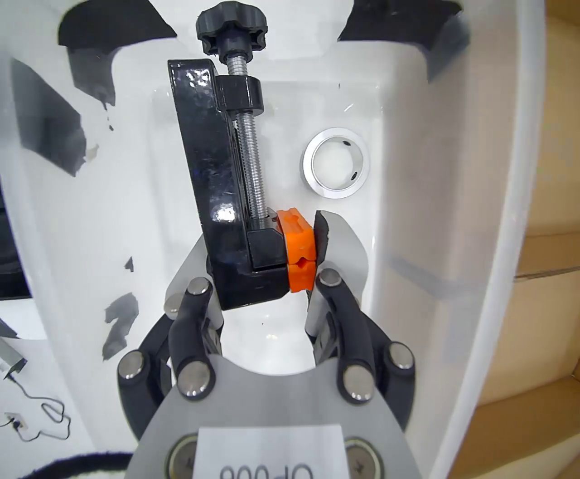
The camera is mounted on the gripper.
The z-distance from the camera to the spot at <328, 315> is 8 centimetres.
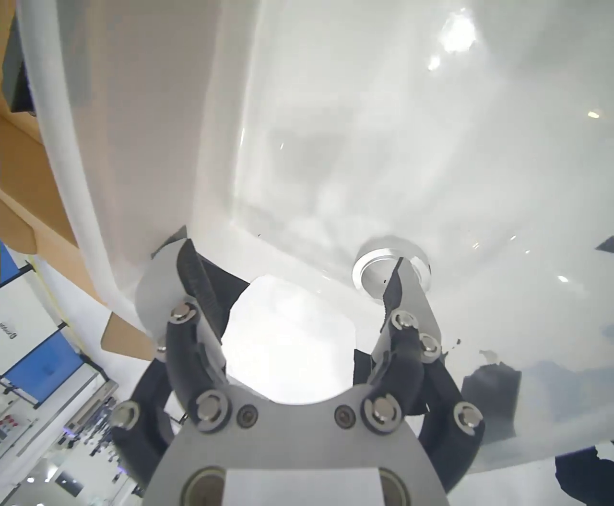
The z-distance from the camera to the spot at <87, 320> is 278 centimetres.
